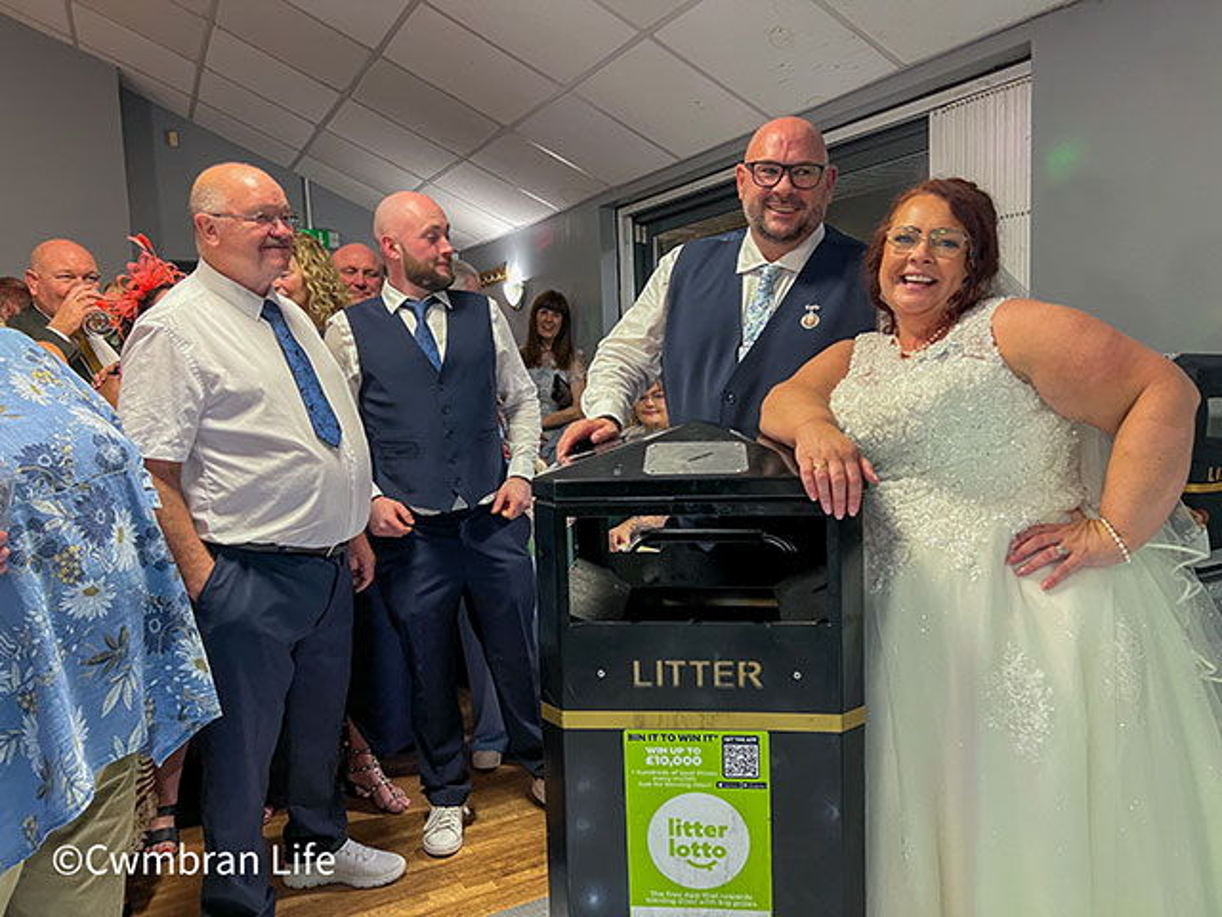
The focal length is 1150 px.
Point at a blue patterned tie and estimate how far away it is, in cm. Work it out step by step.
Location: (304, 377)
Opposite edges: (268, 300), (335, 446)
Size in pixels = √((335 - 268)² + (446 - 300)²) = 161 px
True size ≈ 33.5 cm
Depth = focal length · true size / size in pixels = 1150 · 33.5 / 161 = 239.3 cm
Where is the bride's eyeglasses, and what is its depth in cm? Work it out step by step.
Location: (934, 241)
Opposite edges: (886, 237), (967, 243)
Size in pixels = √((967 - 886)² + (243 - 237)²) = 81 px
True size ≈ 12.9 cm
Depth = focal length · true size / size in pixels = 1150 · 12.9 / 81 = 183.1 cm
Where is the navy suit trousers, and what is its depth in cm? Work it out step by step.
Location: (434, 633)
Opposite edges: (461, 511), (468, 793)
Size in pixels = √((468 - 461)² + (793 - 511)²) = 282 px
True size ≈ 71.6 cm
Depth = focal length · true size / size in pixels = 1150 · 71.6 / 282 = 292.0 cm
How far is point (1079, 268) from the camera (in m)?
3.09
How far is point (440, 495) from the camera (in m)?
2.81
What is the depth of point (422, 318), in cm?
284.0
